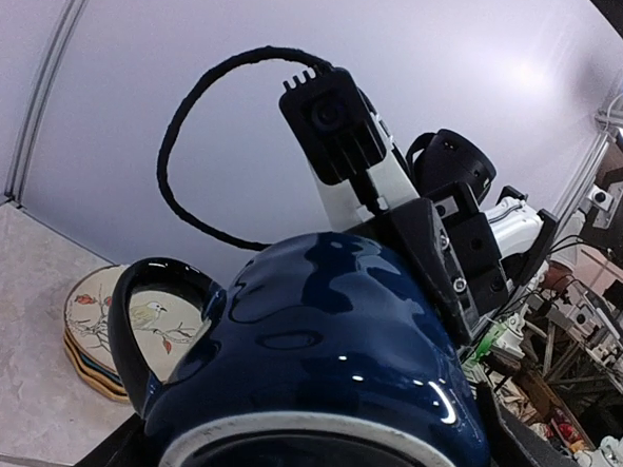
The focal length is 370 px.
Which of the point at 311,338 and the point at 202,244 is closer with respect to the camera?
the point at 311,338

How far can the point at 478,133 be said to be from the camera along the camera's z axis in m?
0.61

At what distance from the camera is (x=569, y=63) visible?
1.843 feet

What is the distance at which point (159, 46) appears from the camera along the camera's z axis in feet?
1.75

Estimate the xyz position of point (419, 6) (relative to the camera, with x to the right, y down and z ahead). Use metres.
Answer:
(0.180, -0.380, 0.528)

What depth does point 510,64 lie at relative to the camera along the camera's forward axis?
22.23 inches

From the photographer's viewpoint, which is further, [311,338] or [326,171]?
[326,171]

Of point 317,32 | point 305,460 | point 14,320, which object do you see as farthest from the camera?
point 317,32

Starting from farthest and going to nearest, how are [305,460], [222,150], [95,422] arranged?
[222,150] → [95,422] → [305,460]

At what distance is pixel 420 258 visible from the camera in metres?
0.15

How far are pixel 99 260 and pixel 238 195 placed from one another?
0.896 feet

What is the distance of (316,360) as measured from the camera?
0.212 feet

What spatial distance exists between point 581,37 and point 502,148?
0.32 metres

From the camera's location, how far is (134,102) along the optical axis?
0.56m

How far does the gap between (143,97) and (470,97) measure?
56.4cm

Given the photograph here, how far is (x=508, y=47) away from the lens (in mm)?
554

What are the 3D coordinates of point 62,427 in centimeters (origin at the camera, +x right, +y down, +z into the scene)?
(-26.7, 20.7, 29.9)

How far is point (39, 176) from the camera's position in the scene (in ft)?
1.94

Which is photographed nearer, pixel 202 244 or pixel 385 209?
pixel 385 209

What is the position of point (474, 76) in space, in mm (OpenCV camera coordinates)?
(286, -276, 572)

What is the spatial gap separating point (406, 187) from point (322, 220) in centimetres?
46.5

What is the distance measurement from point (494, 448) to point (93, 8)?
0.75m

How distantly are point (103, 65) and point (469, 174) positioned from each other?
609mm
